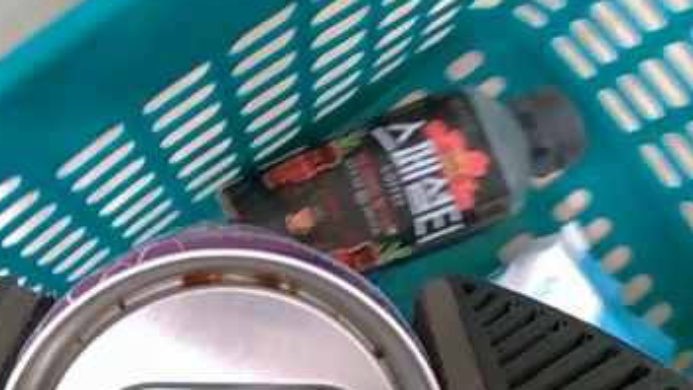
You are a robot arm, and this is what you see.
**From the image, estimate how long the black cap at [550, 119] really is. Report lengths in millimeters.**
about 36 millimeters

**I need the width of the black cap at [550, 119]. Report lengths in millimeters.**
about 25 millimeters

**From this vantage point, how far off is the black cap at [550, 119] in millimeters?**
about 341 millimeters

